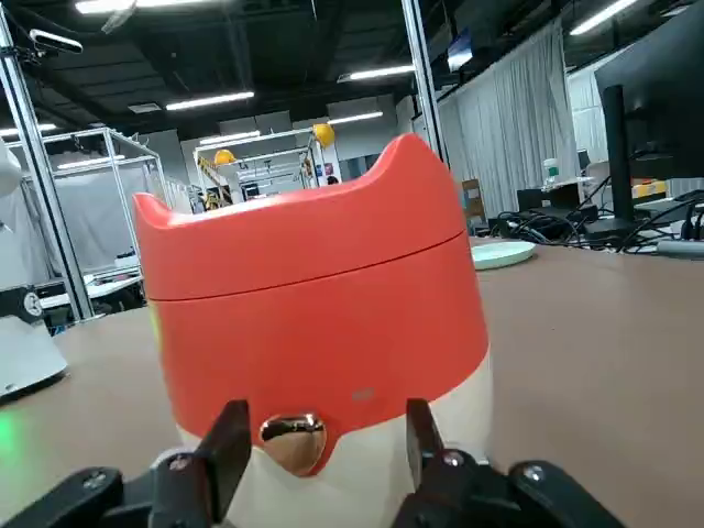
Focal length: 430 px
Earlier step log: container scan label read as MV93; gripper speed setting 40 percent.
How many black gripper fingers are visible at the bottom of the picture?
There are two black gripper fingers.

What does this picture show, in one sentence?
It shows a gripper facing a red and cream container on a table in a workshop-like room.

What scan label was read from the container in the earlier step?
MV93

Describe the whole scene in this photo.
A red and cream container with a shiny metallic button stands on a brown tabletop, right in front of two black gripper fingers. Behind it is a large indoor workspace with metal frames, pale curtains and long ceiling lights. A dark monitor and a tangle of cables are on the right.

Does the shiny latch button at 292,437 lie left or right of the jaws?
left

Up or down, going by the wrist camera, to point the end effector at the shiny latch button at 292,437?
down

